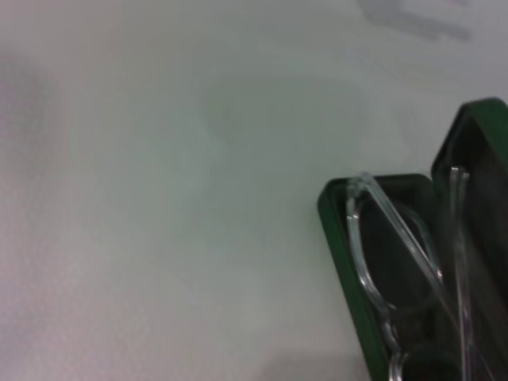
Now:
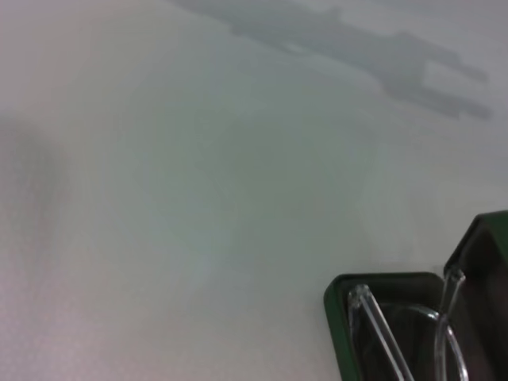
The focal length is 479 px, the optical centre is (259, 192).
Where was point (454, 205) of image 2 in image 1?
[439, 118]
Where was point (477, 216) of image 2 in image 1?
[462, 105]
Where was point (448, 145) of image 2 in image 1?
[432, 64]
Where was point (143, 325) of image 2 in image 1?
[146, 231]
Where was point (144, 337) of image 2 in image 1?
[147, 241]
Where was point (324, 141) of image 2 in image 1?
[311, 62]
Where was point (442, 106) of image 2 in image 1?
[425, 28]
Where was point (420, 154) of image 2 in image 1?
[405, 73]
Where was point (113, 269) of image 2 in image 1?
[113, 181]
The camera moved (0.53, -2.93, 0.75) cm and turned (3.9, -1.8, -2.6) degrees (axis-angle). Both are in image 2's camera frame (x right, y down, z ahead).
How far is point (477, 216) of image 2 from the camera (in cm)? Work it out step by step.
In image 1: (462, 105)
Lens distortion: small
With the camera's turn undone = (462, 105) rotated by (-3.9, 1.8, 2.6) degrees = (481, 147)
Parallax in y = 147 - 216 = -69 px
Pixels from centre = 147 - 192 = -45 px
Depth = (focal length * move down - pixels from centre * move ahead) / parallax = (479 * (-2.93) - (-45) * 0.75) / (-69) = (-1403.47 - (-33.75)) / (-69) = -1369.72 / (-69) = 19.9 cm
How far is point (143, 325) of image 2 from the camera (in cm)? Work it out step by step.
In image 1: (146, 231)
Lens distortion: small
With the camera's turn undone = (146, 231) rotated by (-3.9, 1.8, 2.6) degrees = (159, 259)
Parallax in y = 259 - 325 = -66 px
Pixels from centre = 259 - 192 = 67 px
Depth = (focal length * move down - pixels from centre * move ahead) / parallax = (479 * (-2.93) - 67 * 0.75) / (-66) = (-1403.47 - 50.25) / (-66) = -1453.72 / (-66) = 22.0 cm
